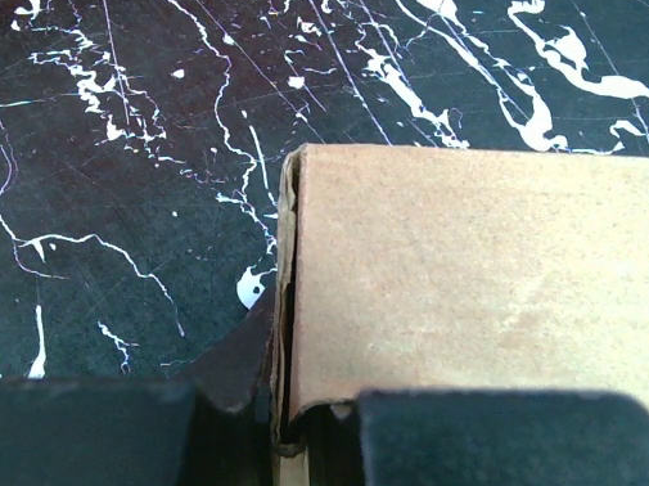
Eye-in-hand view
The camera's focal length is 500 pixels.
Question: need distance the surface at [68, 363] to the surface at [251, 59]
Answer: roughly 14 centimeters

Question: How far are the surface at [546, 256] and the surface at [378, 253] from each other?
Answer: roughly 3 centimeters

Question: Straight-line distance, the surface at [435, 260] to the surface at [59, 280]?
Answer: roughly 14 centimeters

Question: Estimate the camera's range to the surface at [435, 260].
Answer: roughly 8 centimeters

Question: How far away does the surface at [546, 256] sit from the point where this was shot?
Answer: roughly 8 centimeters

